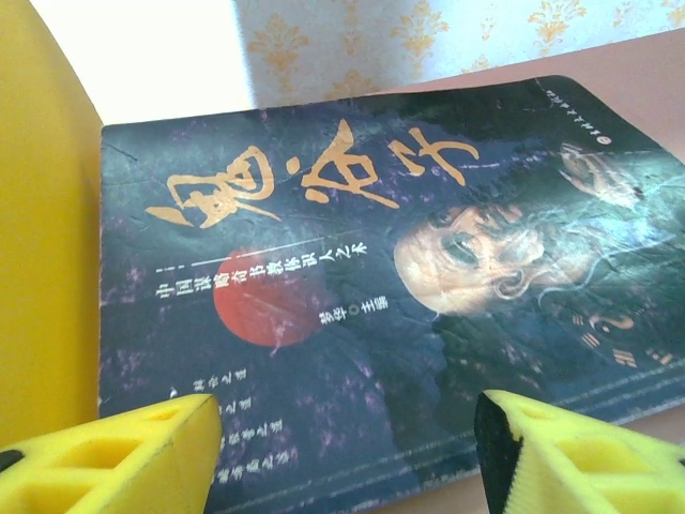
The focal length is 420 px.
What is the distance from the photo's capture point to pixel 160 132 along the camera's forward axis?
163 mm

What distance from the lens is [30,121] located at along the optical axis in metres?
0.133

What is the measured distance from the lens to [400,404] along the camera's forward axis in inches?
4.29

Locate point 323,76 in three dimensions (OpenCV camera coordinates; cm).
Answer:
(-1.4, -19.2, 44.4)

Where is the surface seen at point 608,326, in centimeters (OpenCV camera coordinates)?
(7.8, 2.0, 12.1)

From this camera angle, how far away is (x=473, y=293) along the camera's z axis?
129 millimetres

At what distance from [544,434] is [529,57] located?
49.3cm

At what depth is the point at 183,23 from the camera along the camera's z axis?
0.384 m

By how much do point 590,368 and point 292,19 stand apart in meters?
0.397

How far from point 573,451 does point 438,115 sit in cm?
14.8

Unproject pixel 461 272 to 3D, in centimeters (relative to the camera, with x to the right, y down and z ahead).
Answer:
(4.0, 0.5, 13.4)

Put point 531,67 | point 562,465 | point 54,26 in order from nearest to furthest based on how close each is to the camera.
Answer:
point 562,465 → point 531,67 → point 54,26

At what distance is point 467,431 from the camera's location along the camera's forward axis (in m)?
0.105

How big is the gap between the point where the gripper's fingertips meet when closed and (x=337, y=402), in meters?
0.017

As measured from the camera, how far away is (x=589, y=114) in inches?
7.11

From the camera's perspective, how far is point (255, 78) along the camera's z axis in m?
0.436

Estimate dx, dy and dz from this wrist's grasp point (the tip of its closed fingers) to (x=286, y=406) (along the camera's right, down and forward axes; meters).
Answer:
(-0.014, 0.004, 0.016)

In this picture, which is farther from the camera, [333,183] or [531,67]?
[531,67]

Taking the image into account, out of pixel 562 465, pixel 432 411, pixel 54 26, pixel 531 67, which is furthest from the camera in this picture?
pixel 54 26

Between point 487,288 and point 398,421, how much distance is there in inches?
1.98

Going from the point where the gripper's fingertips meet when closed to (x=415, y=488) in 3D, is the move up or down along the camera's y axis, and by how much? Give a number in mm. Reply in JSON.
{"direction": "down", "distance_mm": 19}

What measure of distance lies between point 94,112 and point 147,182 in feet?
0.233

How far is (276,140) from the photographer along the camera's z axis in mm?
166

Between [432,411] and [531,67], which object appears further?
[531,67]

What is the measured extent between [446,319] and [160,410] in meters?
0.080

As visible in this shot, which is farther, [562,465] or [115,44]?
[115,44]

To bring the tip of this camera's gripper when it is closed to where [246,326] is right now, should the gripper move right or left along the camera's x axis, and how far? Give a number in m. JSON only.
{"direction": "left", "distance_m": 0.028}
